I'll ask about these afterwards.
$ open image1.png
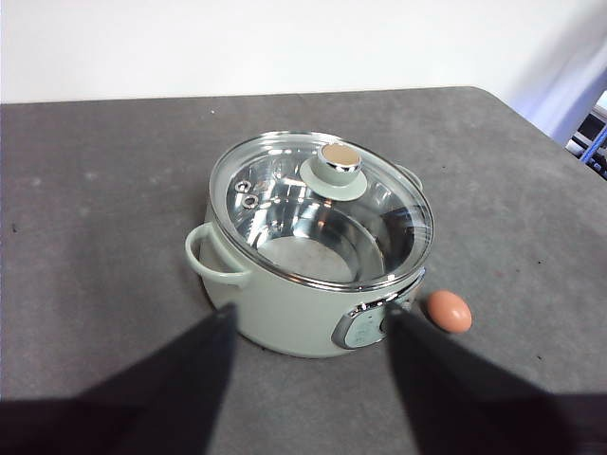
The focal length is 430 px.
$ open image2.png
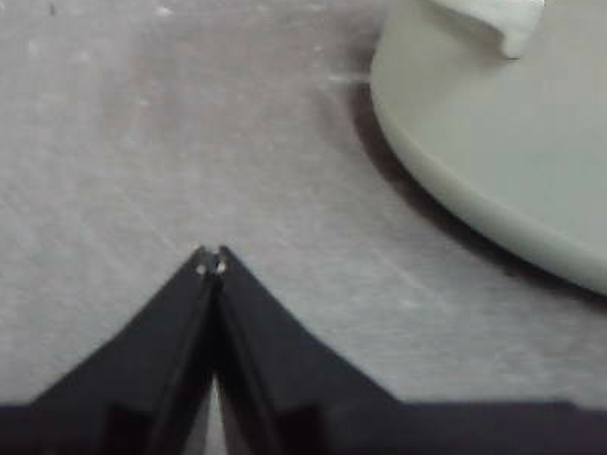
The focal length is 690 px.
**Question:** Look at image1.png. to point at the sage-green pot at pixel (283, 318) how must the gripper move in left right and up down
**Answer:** 24 mm to the left and 144 mm down.

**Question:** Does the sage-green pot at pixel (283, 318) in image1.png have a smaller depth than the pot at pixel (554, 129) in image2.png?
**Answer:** No.

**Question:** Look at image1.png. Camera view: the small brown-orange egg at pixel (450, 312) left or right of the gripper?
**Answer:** Right.

